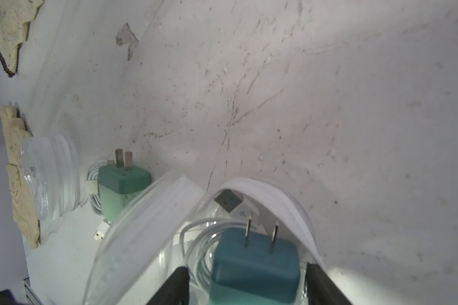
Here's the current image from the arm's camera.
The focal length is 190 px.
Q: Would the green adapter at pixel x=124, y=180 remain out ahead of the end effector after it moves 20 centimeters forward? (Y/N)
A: N
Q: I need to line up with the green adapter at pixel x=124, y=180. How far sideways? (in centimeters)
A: 10.0 left
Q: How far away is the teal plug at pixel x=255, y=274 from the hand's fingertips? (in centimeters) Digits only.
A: 0.8
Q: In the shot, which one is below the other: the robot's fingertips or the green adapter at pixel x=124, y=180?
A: the robot's fingertips
